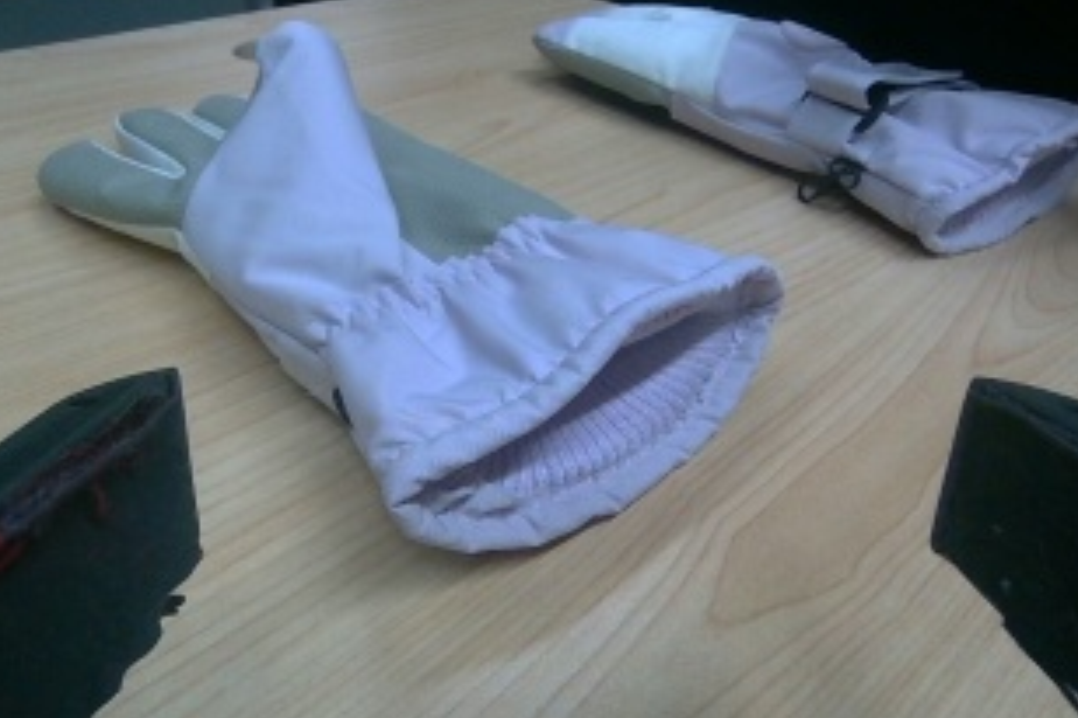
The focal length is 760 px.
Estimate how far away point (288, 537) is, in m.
0.160
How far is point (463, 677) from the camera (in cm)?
13.7
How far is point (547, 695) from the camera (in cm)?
13.4
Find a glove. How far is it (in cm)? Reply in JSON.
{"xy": [960, 155], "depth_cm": 26.0}
